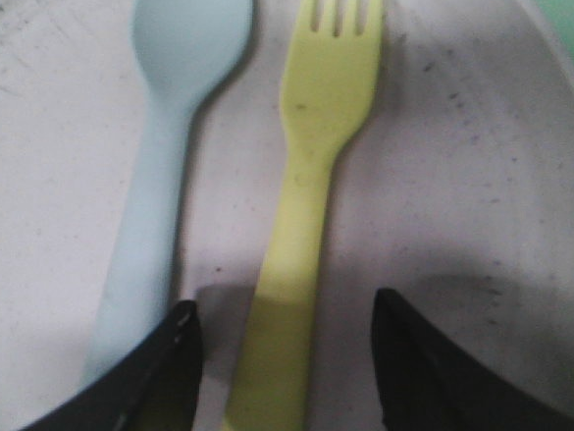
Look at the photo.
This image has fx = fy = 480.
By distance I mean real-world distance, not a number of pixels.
How much distance lies between the point at (407, 415) and the point at (63, 52), point to point? A rough figure will do. Answer: approx. 0.13 m
How much distance lies between the point at (386, 91) and the point at (369, 68), point to point? A rough figure will do. Answer: approx. 0.01 m
How much distance lies between the point at (323, 430) and the point at (102, 429), point to point? A rough figure will do. Answer: approx. 0.07 m
camera to the point at (63, 52) distance pls
A rough figure will do. Answer: approx. 0.14 m
Depth comparison between the point at (369, 68) and the point at (112, 423): which is farther? Answer: the point at (369, 68)
